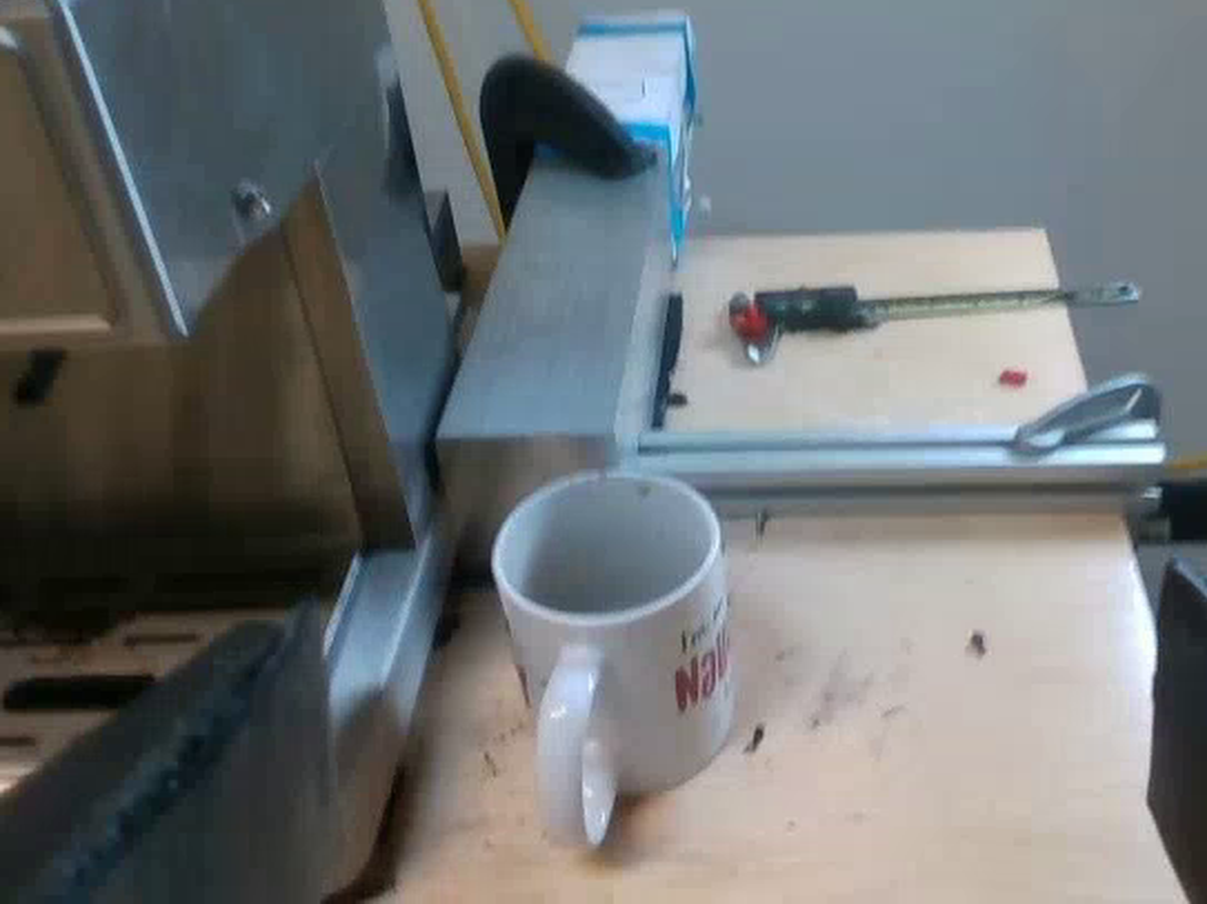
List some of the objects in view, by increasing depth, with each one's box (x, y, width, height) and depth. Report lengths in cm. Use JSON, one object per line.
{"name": "white mug", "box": [491, 473, 243, 373], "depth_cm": 54.5}
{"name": "small red piece", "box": [729, 302, 42, 42], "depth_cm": 76.1}
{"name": "blue and white box", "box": [565, 11, 131, 251], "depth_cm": 92.3}

